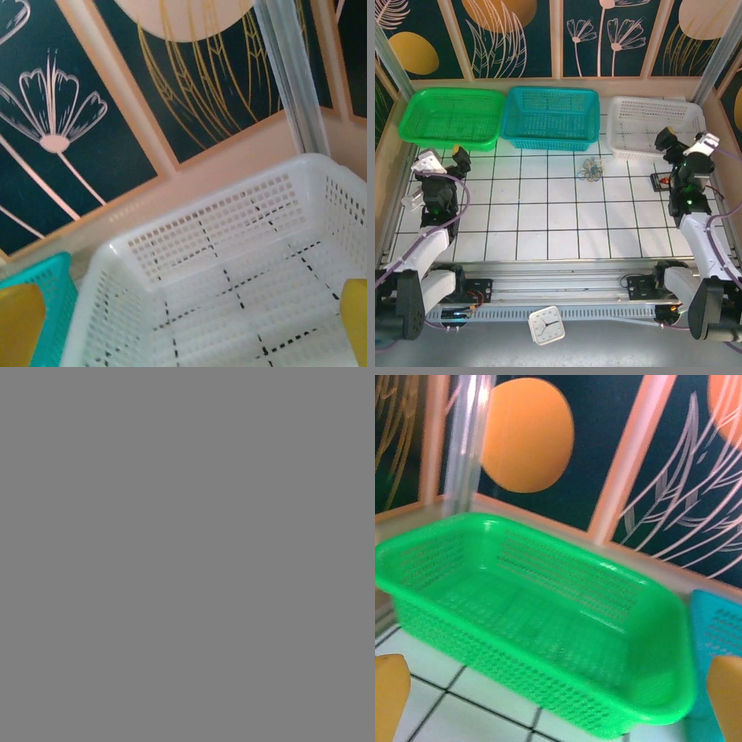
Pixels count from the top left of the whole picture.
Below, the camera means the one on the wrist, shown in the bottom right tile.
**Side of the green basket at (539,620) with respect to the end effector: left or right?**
left

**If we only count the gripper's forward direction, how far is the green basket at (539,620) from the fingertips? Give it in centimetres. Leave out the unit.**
30.1

